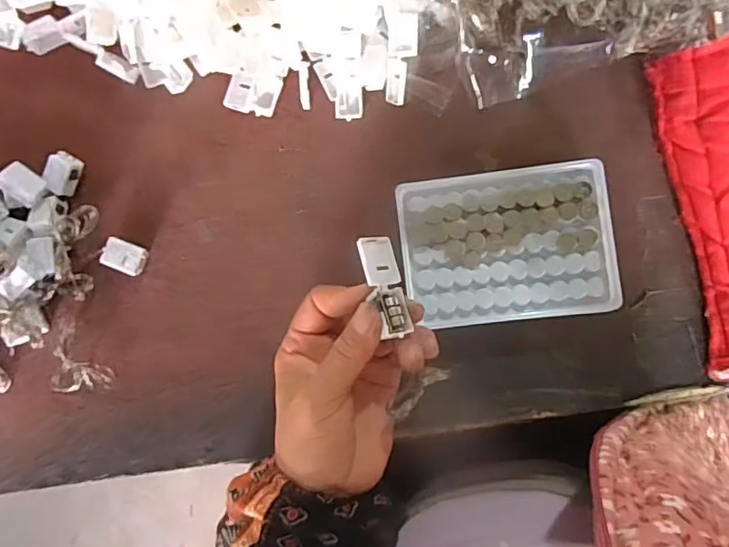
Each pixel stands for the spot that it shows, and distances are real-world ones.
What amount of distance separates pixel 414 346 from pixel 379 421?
53 millimetres

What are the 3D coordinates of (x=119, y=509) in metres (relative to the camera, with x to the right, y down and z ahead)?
(-0.488, 0.469, 1.132)

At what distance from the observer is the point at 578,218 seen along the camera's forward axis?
1.158ft

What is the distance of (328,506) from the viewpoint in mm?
301

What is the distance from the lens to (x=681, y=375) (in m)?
0.360

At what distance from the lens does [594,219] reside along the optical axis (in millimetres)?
351

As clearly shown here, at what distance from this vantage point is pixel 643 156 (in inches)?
14.65

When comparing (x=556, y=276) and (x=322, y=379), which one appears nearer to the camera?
(x=322, y=379)

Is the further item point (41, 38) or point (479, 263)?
point (41, 38)

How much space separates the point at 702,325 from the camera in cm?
36.0

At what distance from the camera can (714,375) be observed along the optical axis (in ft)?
1.164

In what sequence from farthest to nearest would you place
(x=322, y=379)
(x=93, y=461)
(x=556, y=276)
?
(x=93, y=461) > (x=556, y=276) > (x=322, y=379)

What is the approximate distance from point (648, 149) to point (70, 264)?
1.302 ft

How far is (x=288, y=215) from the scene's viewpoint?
39.0cm

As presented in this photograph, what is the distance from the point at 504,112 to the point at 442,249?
10.4 centimetres

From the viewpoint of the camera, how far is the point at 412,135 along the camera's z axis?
377mm

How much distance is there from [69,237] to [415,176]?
0.776 ft

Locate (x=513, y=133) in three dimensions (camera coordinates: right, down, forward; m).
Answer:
(0.100, -0.095, 0.380)

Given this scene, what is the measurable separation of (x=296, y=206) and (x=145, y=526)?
103.1 cm

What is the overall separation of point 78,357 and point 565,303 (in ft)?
1.083

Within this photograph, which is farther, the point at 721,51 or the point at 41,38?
the point at 41,38

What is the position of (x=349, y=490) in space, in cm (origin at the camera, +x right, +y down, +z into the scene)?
(-0.8, 11.8, 30.8)

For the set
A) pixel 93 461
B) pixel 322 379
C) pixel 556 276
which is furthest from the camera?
pixel 93 461
